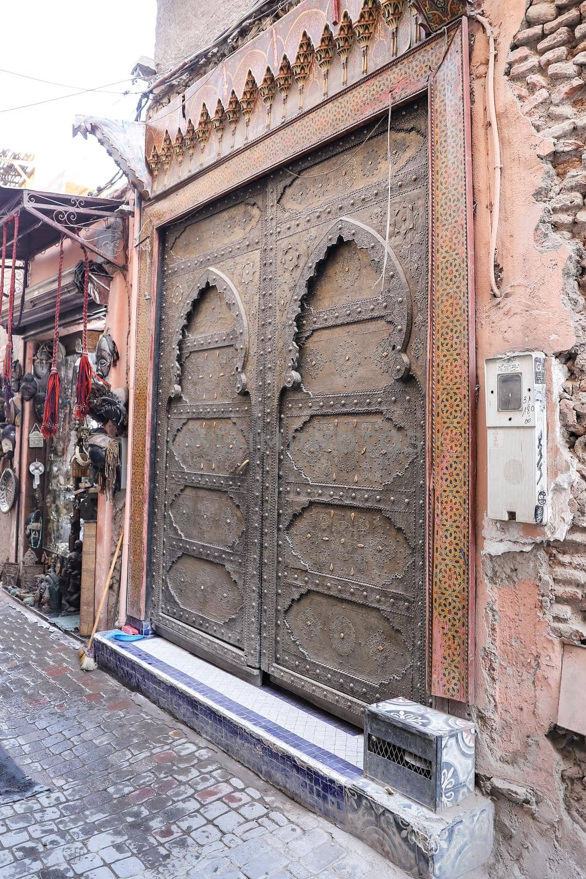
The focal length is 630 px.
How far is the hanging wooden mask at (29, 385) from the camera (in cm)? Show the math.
Endpoints: (31, 373), (26, 401)
Actual size ≈ 35.4 cm
Size in the image = √((31 - 26)² + (401 - 373)²) = 28 px
Depth = focal length · actual size / size in the image = 630 · 35.4 / 28 = 796.5 cm
